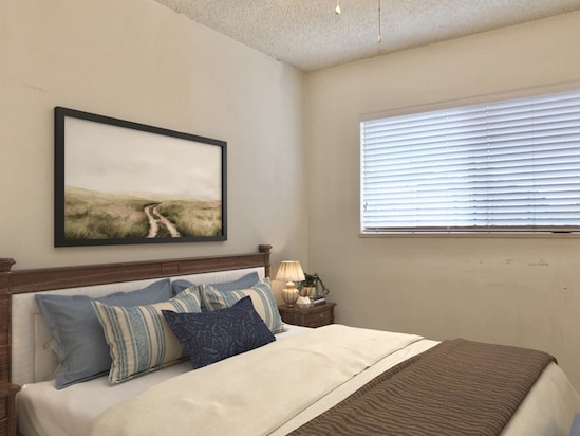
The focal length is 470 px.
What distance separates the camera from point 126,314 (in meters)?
2.30

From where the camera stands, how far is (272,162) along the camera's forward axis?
405 centimetres

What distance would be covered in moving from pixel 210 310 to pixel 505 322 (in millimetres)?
2175

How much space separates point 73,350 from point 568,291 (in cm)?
310

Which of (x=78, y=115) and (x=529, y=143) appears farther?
(x=529, y=143)

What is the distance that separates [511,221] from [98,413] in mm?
2943

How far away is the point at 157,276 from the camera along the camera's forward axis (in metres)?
2.97

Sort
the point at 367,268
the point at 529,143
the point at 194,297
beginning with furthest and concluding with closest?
the point at 367,268, the point at 529,143, the point at 194,297

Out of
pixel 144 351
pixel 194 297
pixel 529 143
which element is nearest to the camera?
pixel 144 351

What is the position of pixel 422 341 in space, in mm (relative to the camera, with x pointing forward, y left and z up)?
(2787, -798, -743)

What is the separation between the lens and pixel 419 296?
3.78 m

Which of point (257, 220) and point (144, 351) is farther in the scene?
point (257, 220)

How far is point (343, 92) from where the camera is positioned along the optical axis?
4.24m

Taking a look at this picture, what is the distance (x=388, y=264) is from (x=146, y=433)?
2.73m

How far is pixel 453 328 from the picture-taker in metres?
3.62

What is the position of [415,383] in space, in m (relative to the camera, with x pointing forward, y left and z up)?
(1.96, -0.54, -0.70)

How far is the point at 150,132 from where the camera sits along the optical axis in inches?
119

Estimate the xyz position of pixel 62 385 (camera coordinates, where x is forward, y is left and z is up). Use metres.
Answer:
(2.17, 1.04, -0.77)

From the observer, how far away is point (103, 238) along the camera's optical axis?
2725 millimetres

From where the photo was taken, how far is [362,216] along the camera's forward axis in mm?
4154

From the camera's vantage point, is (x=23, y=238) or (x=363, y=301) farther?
(x=363, y=301)

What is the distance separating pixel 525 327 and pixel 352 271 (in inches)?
57.3

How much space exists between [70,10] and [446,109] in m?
2.68
